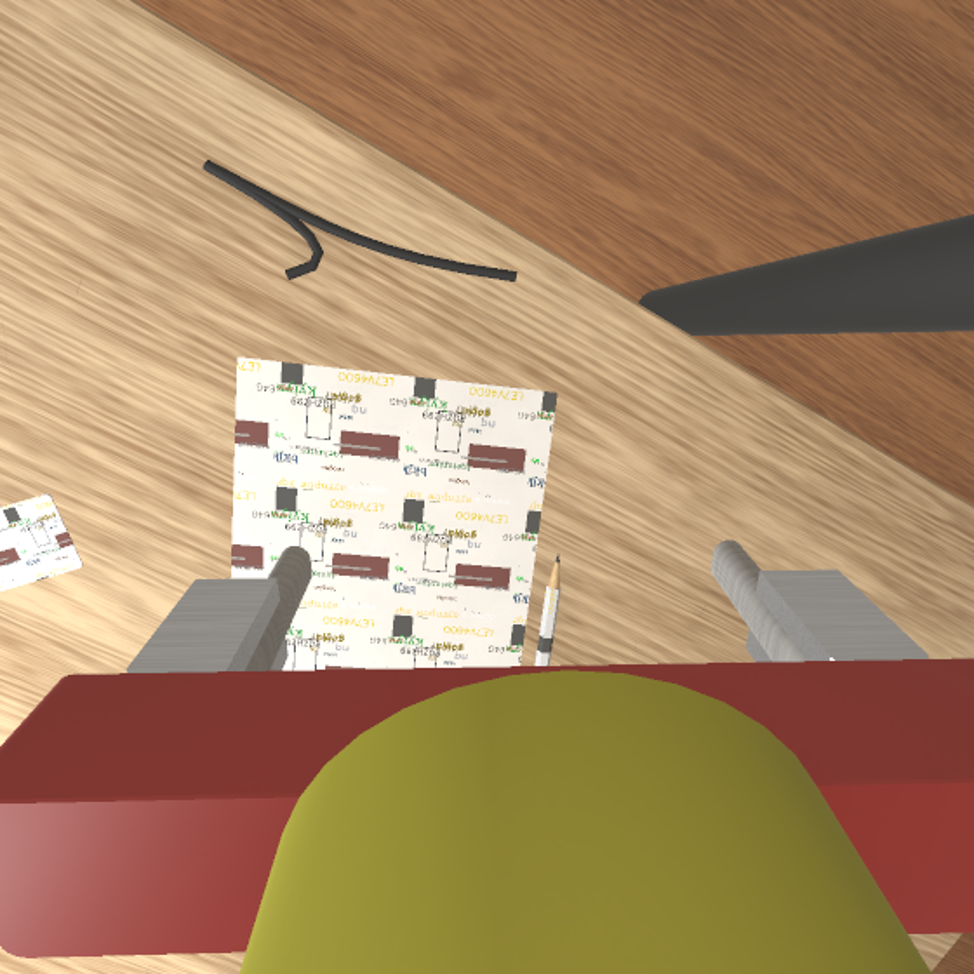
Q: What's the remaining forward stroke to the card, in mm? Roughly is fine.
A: 242 mm
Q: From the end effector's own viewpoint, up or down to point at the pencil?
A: Down
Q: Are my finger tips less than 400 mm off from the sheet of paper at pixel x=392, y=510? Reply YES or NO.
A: YES
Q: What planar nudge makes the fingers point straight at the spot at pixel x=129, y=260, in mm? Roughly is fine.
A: 221 mm left; 60 mm up
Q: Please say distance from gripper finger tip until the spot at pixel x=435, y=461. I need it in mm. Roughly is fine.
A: 273 mm
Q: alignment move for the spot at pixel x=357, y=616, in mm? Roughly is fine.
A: 93 mm left; 178 mm down
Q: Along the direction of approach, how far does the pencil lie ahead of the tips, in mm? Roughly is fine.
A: 237 mm
